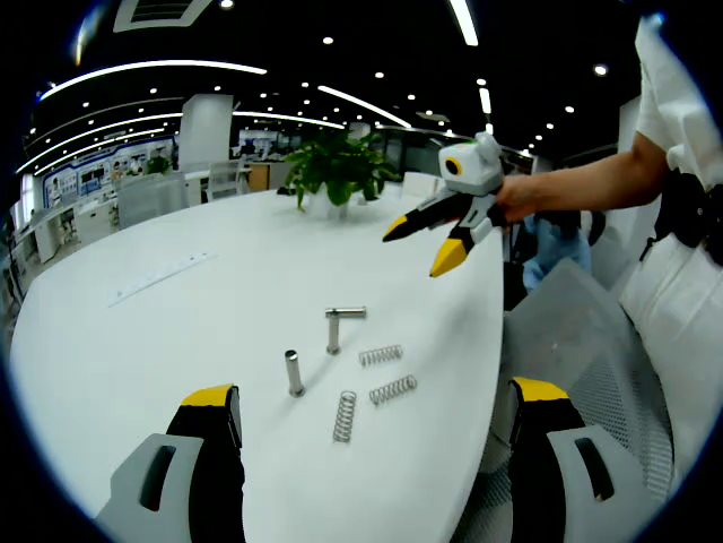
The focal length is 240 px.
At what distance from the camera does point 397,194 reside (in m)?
1.488

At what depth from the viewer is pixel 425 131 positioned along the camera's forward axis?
212.15 inches

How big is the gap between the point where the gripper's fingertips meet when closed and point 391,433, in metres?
0.124

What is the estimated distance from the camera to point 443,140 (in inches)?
210.52

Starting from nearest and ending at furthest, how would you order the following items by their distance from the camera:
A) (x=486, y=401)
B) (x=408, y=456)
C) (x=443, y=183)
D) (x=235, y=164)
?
1. (x=408, y=456)
2. (x=486, y=401)
3. (x=443, y=183)
4. (x=235, y=164)

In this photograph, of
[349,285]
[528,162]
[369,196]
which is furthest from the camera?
[528,162]

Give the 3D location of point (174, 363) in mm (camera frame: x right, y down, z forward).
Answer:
(-241, 108, 207)

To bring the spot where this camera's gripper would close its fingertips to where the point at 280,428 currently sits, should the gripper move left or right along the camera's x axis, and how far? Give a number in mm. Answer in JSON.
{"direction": "left", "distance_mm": 88}

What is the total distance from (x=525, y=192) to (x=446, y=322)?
0.769 ft

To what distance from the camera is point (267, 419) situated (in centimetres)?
18.7

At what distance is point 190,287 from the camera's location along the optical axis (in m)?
0.345

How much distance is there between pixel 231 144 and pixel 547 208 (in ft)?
21.478

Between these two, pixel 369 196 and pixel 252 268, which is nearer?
pixel 252 268

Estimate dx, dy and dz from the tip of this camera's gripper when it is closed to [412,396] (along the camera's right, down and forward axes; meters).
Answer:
(0.043, 0.074, 0.121)

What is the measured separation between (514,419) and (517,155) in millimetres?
7061

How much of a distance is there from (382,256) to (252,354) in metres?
0.380

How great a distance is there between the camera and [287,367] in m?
0.198

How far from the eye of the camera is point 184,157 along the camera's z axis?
3540mm

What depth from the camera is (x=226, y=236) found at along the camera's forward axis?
1.852 ft

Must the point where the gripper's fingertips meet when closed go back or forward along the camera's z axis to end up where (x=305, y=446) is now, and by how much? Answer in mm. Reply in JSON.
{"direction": "forward", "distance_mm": 55}

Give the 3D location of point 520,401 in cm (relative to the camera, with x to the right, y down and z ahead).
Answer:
(6.1, 5.1, 7.3)

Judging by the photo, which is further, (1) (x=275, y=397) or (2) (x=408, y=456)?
(1) (x=275, y=397)

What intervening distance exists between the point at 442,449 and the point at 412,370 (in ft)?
0.354

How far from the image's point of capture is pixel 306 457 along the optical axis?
0.527 ft

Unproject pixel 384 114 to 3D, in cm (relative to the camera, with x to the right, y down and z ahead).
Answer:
(37.5, -420.1, 523.9)

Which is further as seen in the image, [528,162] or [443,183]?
[528,162]

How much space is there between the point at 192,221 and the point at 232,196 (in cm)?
241.4
